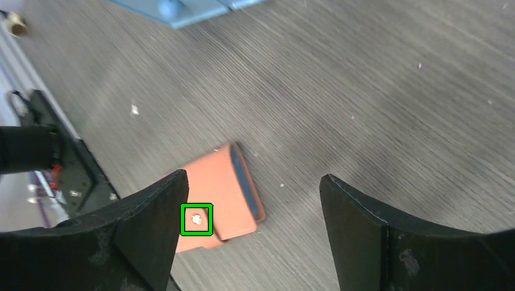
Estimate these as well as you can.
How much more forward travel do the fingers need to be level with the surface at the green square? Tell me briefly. Roughly 17 mm.
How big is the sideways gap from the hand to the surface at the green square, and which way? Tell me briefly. Approximately 53 mm left.
